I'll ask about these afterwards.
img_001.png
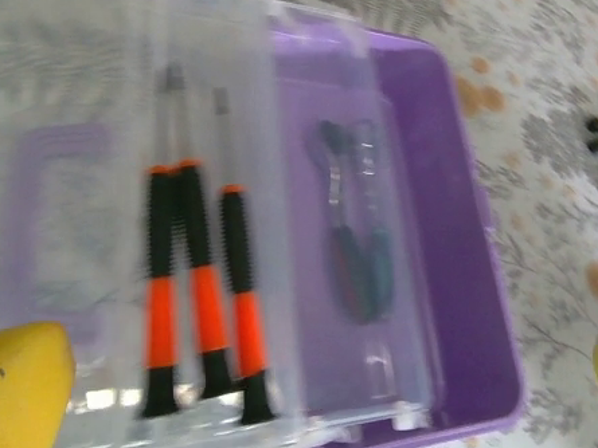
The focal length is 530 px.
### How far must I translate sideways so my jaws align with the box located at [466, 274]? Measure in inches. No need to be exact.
right: 4 inches

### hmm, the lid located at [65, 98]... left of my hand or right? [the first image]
left

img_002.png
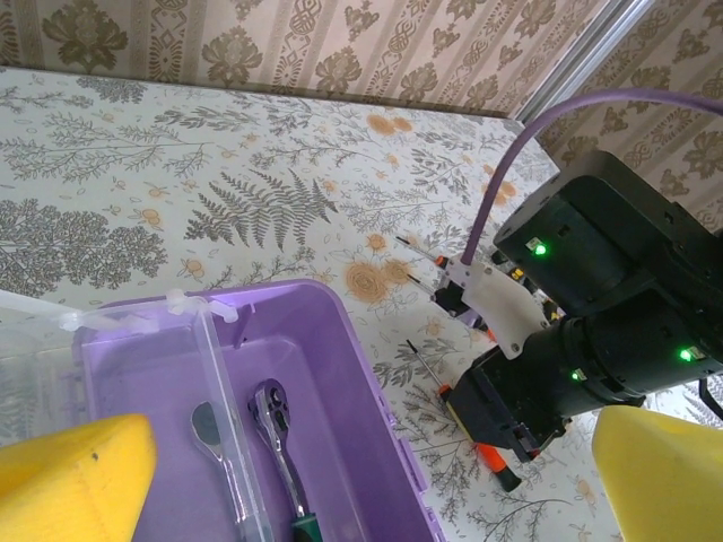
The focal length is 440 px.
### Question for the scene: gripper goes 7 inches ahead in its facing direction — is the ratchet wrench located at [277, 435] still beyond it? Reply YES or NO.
NO

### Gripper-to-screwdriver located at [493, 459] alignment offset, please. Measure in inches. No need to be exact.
right: 4 inches / down: 9 inches

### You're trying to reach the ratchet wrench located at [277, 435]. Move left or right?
left

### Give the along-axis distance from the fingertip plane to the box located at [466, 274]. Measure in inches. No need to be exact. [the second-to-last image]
8 inches

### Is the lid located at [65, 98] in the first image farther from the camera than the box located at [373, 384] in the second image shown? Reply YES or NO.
YES

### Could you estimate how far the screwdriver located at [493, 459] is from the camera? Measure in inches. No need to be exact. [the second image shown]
14 inches

